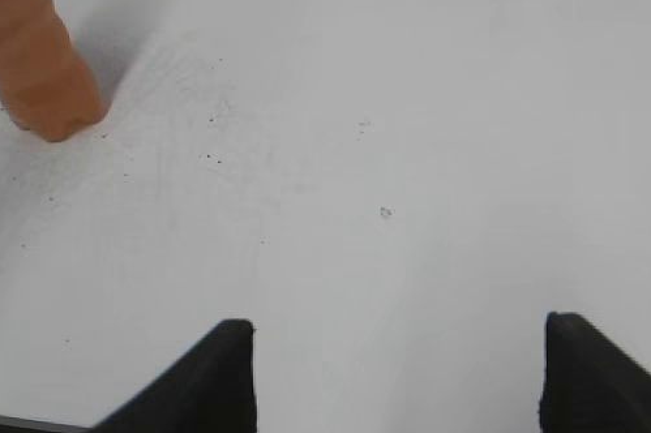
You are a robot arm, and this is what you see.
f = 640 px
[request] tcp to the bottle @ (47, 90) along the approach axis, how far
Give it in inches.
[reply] 13.0
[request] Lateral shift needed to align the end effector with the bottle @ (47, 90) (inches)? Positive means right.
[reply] -8.9
